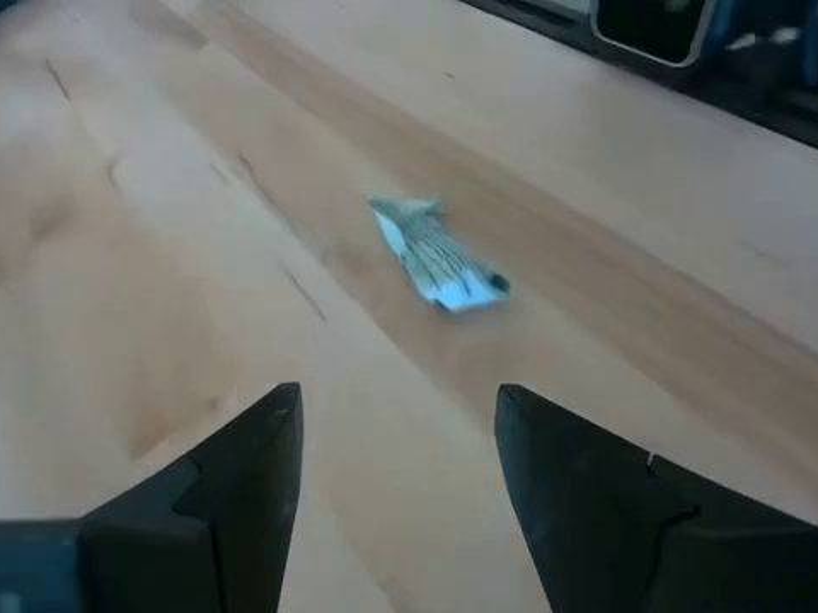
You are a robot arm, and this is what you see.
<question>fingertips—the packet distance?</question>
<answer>7.1 cm</answer>
